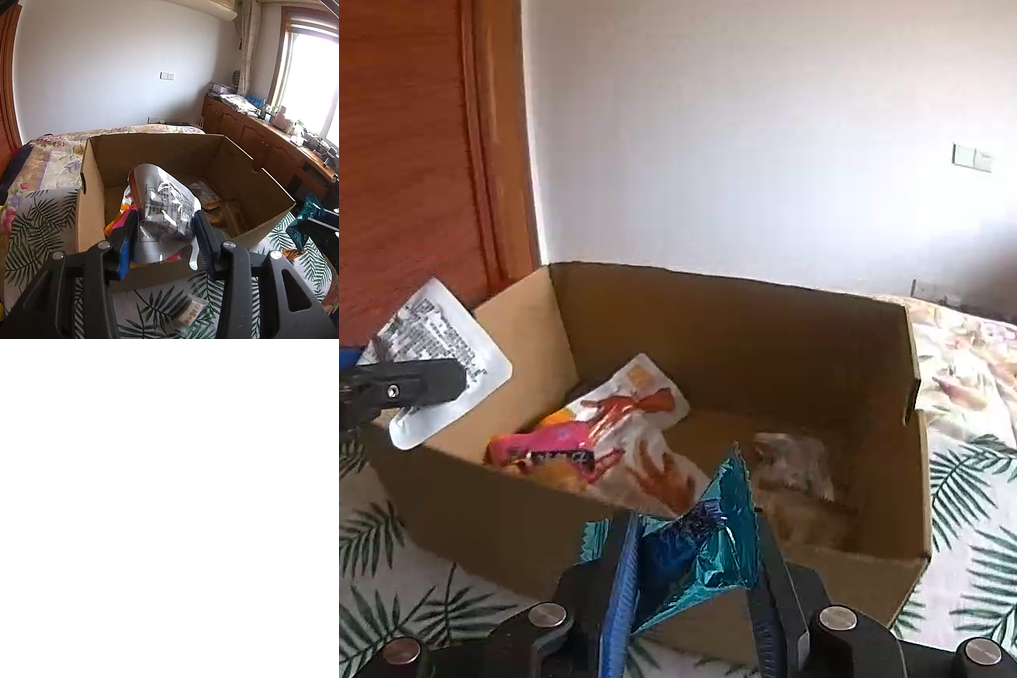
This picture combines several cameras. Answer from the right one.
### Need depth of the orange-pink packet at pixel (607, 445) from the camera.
approx. 37.1 centimetres

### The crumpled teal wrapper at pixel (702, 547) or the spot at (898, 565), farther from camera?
the spot at (898, 565)

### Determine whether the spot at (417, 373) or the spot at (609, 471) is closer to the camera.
the spot at (417, 373)

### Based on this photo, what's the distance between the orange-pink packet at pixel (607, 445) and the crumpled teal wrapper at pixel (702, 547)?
approx. 27.8 centimetres

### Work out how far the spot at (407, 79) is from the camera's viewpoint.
approx. 88.6 centimetres

